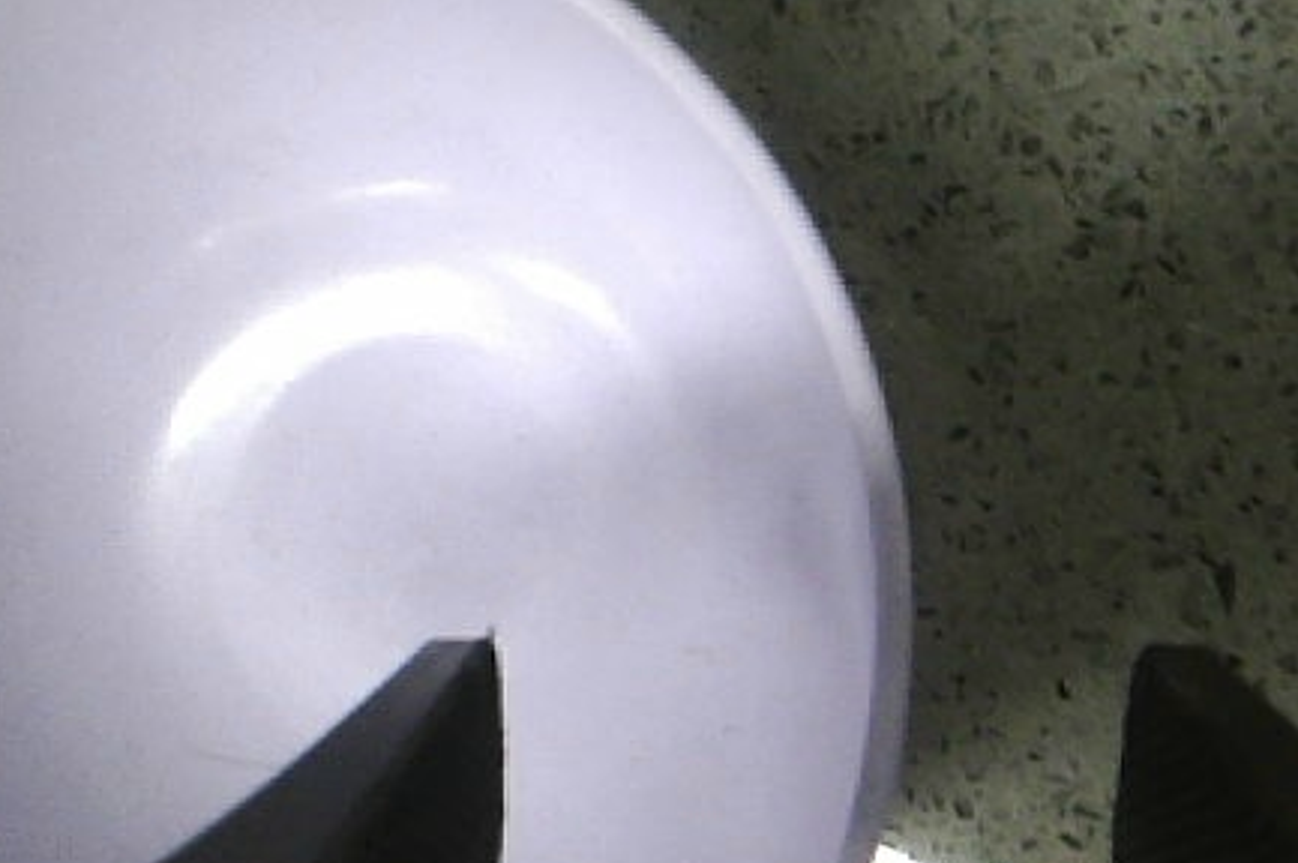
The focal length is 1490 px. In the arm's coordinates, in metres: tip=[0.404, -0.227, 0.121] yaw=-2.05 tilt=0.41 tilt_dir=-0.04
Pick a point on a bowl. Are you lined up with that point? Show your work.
Bowl: pixel (346, 301)
Where the gripper would land: (834, 728)
Gap right in the picture: about -0.068 m
Gap up in the picture: about 0.039 m
Picture right, in the arm's axes = (cos(yaw), sin(yaw)) = (cos(-2.05), sin(-2.05)) = (-0.461, -0.887)
Picture up, in the arm's axes = (-sin(yaw), cos(yaw)) = (0.887, -0.461)
Move = gap right * picture right + gap up * picture up = -0.068 * (-0.461, -0.887) + 0.039 * (0.887, -0.461) = (0.066, 0.042) m
Goal = tip + move = (0.404, -0.227) + (0.066, 0.042) = (0.470, -0.185) m
Length of the move = sqrt(0.066^2 + 0.042^2) = 0.078 m
Lined up (within 0.02 m)? 0.078 >= 0.02, so no
